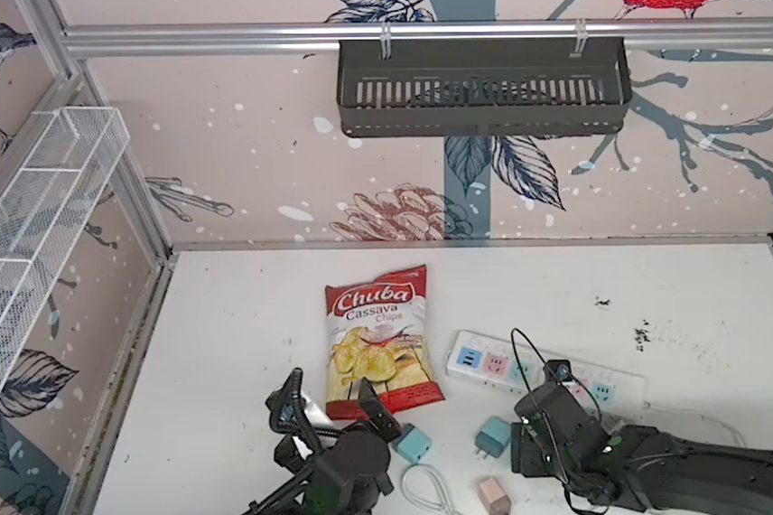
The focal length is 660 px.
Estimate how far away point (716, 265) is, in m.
1.21
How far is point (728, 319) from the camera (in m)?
1.12
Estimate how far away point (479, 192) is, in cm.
120.5
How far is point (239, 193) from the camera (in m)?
1.20
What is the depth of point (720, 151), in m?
1.13
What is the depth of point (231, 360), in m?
1.09
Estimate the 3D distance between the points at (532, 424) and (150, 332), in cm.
72.2
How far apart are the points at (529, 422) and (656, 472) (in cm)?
16.0
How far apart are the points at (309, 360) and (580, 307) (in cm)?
46.8
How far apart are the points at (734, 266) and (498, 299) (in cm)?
45.0
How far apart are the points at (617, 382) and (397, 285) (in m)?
0.39
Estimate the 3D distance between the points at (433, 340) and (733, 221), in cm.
62.3
